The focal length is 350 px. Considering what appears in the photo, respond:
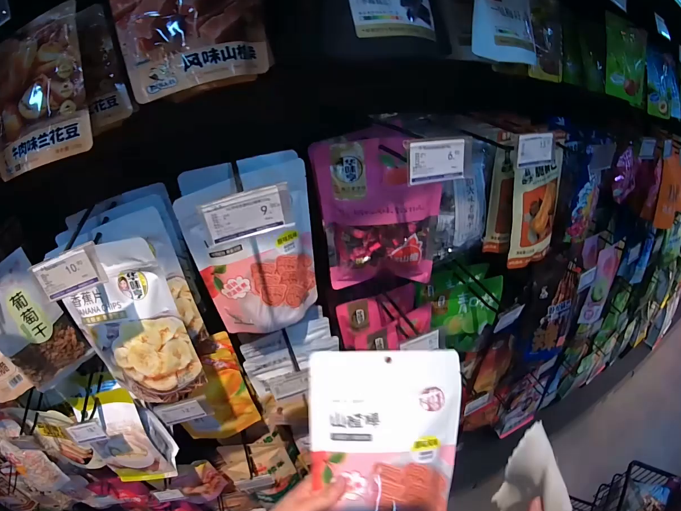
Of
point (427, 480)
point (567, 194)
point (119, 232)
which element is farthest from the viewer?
point (567, 194)

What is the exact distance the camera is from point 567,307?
71.1 cm

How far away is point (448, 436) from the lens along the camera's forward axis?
0.330 meters

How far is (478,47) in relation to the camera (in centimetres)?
31.5

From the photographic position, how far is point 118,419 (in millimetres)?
459

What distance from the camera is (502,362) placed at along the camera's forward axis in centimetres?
103.7

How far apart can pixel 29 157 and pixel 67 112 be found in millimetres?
59

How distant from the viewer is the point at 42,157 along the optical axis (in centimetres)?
22.4

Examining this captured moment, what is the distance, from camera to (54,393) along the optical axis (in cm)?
50.0

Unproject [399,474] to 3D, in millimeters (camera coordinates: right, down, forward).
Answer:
(67, 221, 299)

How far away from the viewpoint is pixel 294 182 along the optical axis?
0.436 meters

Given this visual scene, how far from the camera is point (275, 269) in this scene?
45.6cm

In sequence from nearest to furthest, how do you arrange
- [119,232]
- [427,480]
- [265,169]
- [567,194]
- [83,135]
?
[83,135] → [427,480] → [119,232] → [265,169] → [567,194]

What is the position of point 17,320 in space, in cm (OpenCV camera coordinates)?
(-42.1, 7.4, 29.7)

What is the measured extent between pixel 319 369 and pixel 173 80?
0.324 m

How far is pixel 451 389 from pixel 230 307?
315mm

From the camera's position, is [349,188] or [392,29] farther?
[349,188]

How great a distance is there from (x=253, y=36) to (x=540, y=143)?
34.3cm

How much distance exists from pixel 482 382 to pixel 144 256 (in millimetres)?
1083

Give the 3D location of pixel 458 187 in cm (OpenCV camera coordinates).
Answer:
(18.0, -10.5, 50.2)

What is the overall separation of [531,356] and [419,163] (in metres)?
0.701

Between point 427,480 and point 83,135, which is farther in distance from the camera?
point 427,480

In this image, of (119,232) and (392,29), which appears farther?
(119,232)
